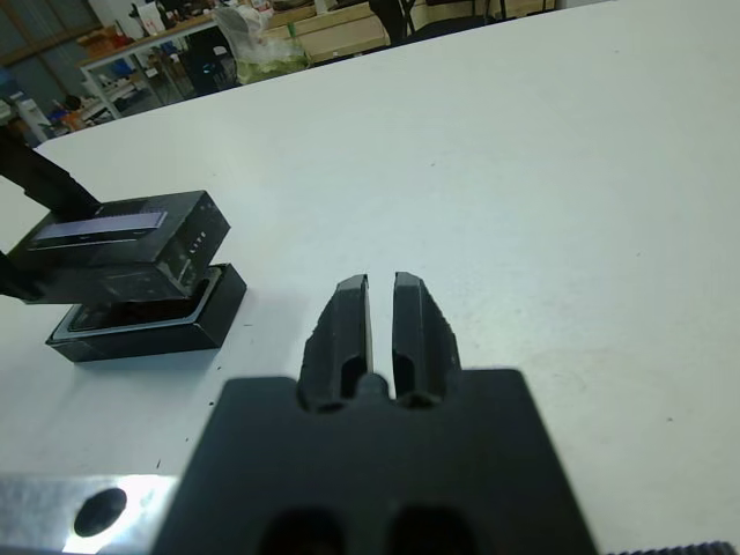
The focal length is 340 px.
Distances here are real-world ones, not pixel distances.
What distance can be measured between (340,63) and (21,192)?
536mm

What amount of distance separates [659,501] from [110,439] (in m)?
0.23

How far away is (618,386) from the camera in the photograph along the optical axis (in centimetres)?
13.2

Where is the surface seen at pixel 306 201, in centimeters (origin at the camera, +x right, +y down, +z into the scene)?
(-6.2, -7.9, 28.5)

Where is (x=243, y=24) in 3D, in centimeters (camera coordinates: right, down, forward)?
(-91.9, -180.4, 224.7)

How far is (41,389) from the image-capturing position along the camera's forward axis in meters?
0.20

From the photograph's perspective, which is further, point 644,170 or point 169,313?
point 644,170

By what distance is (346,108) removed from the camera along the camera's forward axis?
418 mm

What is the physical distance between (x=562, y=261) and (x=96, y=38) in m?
4.59

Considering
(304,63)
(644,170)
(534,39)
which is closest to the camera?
(644,170)

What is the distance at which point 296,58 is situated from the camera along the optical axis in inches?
88.77

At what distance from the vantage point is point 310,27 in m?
2.26

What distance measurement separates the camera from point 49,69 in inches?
133.90

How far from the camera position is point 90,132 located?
0.66m

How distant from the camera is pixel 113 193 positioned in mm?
402

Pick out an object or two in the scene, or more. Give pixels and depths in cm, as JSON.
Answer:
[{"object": "box", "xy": [152, 325], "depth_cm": 18.5}, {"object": "lid", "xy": [121, 245], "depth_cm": 16.1}]

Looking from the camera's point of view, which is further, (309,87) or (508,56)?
(309,87)

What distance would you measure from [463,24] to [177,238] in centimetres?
240.5
